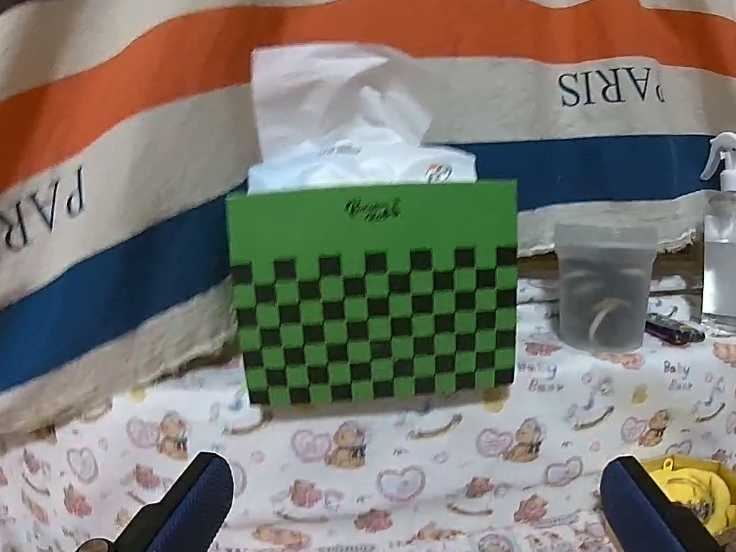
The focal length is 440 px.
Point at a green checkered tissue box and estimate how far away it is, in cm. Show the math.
Position in the image: (372, 297)
Edges: (234, 303), (516, 289)
Size in the image = √((516 - 234)² + (303 - 289)²) = 282 px
Actual size ≈ 17.2 cm
Depth = focal length × actual size / size in the image = 440 × 17.2 / 282 = 26.8 cm
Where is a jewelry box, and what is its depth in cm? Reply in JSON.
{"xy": [710, 496], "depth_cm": 29.2}
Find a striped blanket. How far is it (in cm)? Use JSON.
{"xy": [343, 33], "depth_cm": 29.4}
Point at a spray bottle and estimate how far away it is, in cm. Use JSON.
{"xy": [729, 253], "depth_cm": 36.4}
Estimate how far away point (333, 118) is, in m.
0.291
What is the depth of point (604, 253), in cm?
31.3
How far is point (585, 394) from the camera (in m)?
0.319
